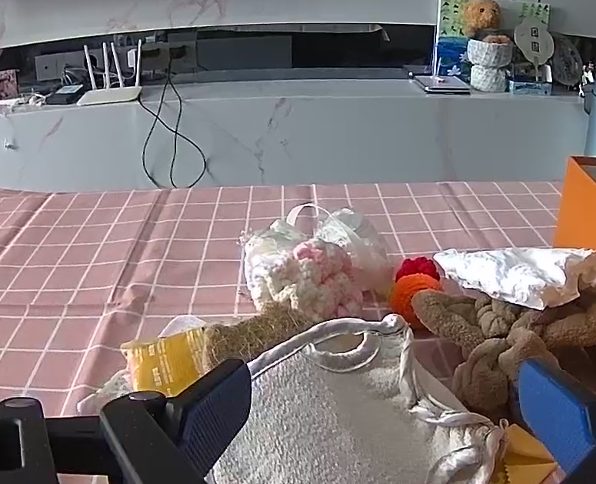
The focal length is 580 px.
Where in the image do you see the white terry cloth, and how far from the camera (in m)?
(336, 426), 0.273 m

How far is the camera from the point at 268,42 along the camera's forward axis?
5.861ft

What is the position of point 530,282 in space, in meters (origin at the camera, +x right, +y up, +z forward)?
(0.138, -0.025, 0.322)

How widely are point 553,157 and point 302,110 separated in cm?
80.7

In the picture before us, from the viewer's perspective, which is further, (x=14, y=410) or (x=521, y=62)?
(x=521, y=62)

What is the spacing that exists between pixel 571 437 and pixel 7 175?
74.91 inches

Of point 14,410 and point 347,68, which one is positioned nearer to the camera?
point 14,410

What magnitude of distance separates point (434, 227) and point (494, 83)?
1.275 m

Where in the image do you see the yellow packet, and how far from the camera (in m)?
(163, 361), 0.352 m

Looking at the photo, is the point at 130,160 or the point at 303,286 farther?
the point at 130,160

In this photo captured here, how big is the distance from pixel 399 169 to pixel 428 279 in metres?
1.327

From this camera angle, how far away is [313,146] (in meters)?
1.674

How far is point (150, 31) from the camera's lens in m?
1.763

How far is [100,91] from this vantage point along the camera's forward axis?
1713 mm

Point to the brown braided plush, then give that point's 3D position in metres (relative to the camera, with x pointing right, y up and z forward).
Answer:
(505, 342), at (0.124, -0.061, 0.326)

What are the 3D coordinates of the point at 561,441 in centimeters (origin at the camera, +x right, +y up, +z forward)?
(5.2, -4.1, 10.2)

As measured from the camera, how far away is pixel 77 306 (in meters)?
0.469

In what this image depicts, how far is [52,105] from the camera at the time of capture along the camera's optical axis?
1.646 meters

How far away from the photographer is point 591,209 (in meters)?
0.388

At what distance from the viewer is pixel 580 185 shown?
0.412 m
